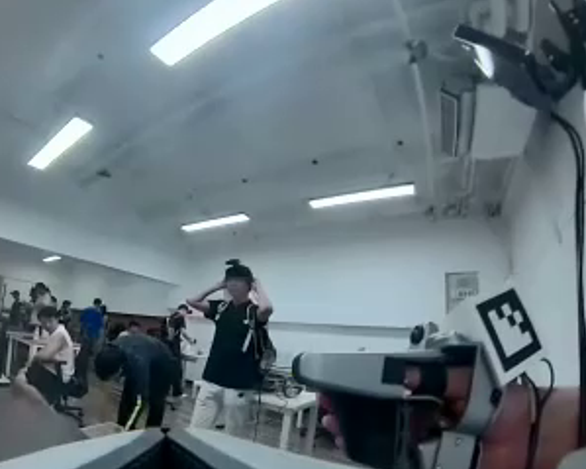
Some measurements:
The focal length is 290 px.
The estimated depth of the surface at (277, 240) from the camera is 552 cm.
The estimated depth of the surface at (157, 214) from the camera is 524 cm.
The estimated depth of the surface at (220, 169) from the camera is 418 cm.
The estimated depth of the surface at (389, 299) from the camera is 467 cm.
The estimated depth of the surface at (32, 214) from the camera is 321 cm.
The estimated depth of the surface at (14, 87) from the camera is 226 cm.
